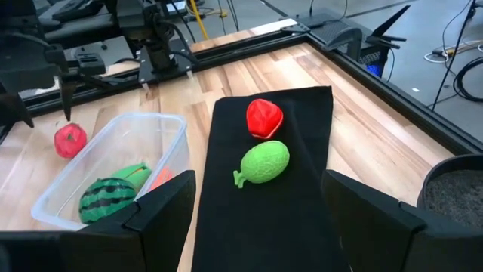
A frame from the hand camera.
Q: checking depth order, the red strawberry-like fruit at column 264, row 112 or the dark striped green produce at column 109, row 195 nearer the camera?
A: the dark striped green produce
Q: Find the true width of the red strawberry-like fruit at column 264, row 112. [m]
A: approx. 0.053 m
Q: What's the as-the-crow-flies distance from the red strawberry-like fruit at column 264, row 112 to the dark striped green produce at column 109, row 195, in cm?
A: approx. 23.1 cm
